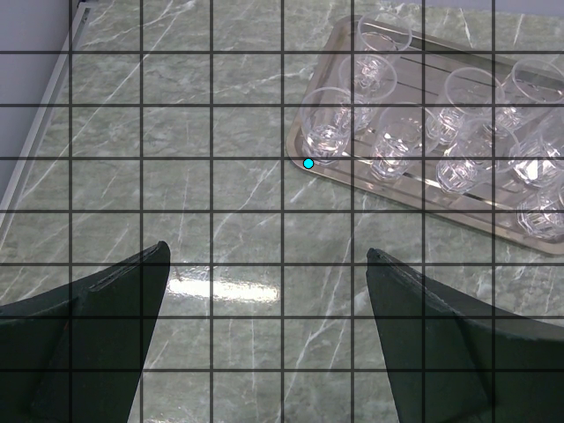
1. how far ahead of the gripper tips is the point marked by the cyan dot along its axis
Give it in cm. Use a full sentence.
Looking down the gripper's axis, the fingertips are behind the point marked by the cyan dot by 22.4 cm.
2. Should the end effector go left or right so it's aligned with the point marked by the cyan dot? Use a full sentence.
Compared with the jaws, the point marked by the cyan dot is off to the right.
